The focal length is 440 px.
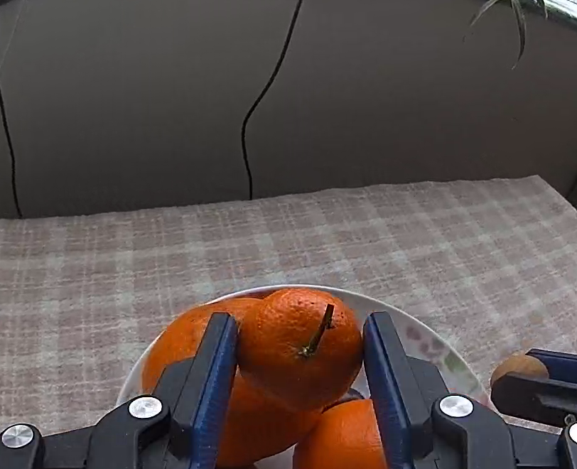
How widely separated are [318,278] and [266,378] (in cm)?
18.1

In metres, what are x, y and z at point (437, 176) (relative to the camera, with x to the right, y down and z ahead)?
(0.206, -0.079, 0.577)

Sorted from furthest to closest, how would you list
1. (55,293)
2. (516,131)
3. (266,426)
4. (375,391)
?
(516,131)
(55,293)
(266,426)
(375,391)

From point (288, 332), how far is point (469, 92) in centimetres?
49.6

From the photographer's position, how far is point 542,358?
17.1 centimetres

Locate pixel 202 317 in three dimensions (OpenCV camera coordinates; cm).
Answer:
(-3.3, 3.2, 16.4)

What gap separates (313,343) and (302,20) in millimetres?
351

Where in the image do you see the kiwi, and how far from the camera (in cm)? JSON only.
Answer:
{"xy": [514, 368], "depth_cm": 16.3}

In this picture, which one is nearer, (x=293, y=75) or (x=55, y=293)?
(x=55, y=293)

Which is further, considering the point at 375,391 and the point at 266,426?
the point at 266,426

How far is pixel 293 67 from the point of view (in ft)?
1.315

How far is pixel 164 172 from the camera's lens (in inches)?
16.72

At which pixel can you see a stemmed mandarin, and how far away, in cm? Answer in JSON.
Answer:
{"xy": [299, 350], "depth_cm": 11.0}

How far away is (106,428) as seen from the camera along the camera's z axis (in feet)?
0.234

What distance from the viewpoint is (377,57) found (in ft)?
1.395

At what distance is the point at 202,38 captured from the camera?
0.356 meters

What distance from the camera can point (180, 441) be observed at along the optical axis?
0.239 feet

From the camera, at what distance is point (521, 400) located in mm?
151

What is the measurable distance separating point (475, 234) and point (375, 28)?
230 millimetres
